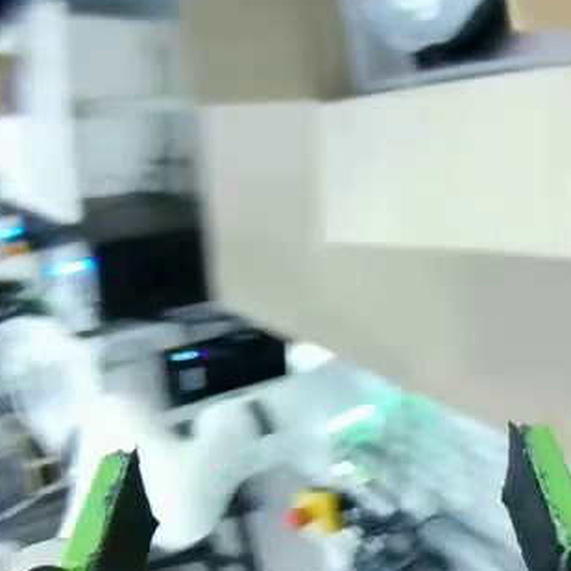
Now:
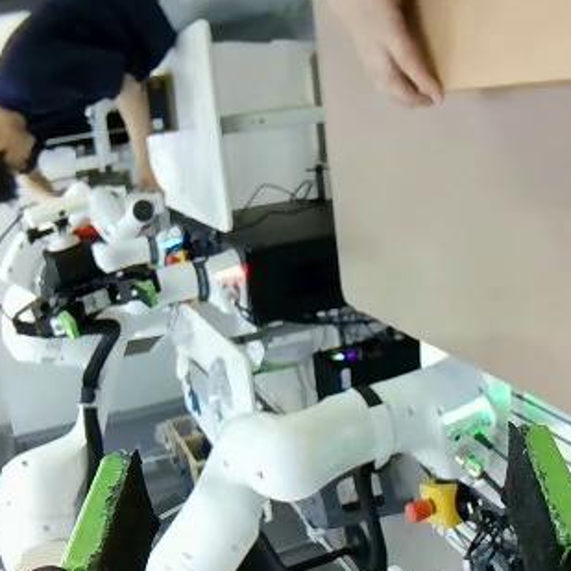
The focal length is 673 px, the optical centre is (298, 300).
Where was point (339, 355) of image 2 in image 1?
[182, 354]
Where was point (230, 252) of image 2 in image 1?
[77, 244]
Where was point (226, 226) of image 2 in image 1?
[74, 217]
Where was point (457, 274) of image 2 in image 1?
[359, 277]
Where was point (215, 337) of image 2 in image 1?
[57, 334]
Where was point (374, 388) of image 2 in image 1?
[257, 394]
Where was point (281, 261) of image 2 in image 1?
[130, 255]
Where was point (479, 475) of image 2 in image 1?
[366, 482]
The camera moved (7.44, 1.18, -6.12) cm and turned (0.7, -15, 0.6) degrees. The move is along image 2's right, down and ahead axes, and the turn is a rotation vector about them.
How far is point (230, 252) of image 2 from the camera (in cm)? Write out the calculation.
In image 1: (77, 244)
Lens distortion: too large to triangulate
Depth by eye ≈ 194.1 cm
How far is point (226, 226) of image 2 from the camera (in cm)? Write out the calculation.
In image 1: (74, 217)
Lens distortion: too large to triangulate
Depth by eye ≈ 172.8 cm
